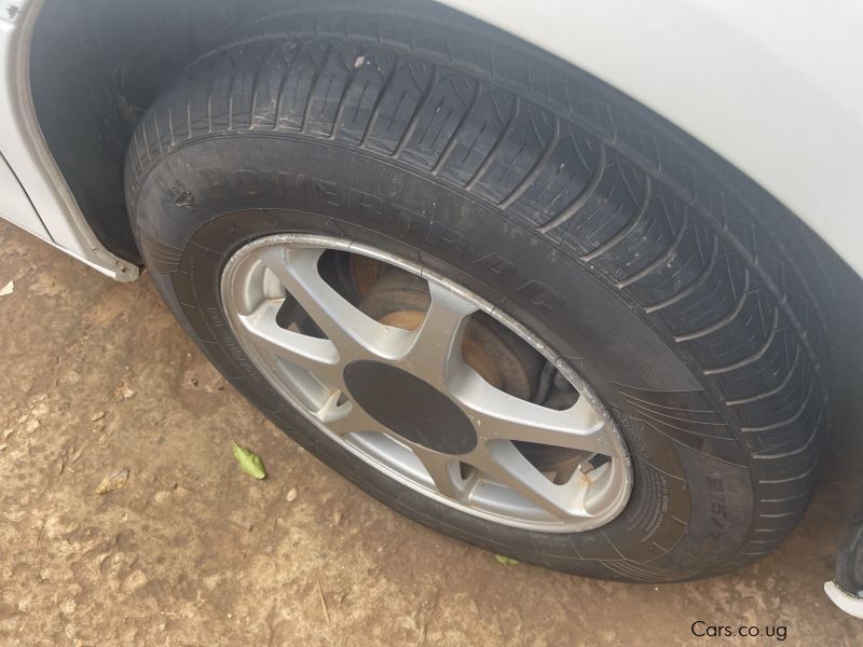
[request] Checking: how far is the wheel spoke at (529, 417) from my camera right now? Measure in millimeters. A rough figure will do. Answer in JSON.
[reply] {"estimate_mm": 1019}
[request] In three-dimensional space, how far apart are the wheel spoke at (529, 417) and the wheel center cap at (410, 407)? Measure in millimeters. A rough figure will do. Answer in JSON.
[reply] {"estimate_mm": 127}
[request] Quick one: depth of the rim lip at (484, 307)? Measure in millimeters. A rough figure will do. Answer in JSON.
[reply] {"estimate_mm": 924}
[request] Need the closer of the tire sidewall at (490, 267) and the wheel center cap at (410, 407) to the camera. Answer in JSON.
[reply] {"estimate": "tire sidewall"}
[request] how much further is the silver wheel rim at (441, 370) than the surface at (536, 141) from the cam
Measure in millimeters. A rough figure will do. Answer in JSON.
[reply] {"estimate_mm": 166}
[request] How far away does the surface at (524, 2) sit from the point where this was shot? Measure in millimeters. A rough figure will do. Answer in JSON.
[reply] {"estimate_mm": 777}
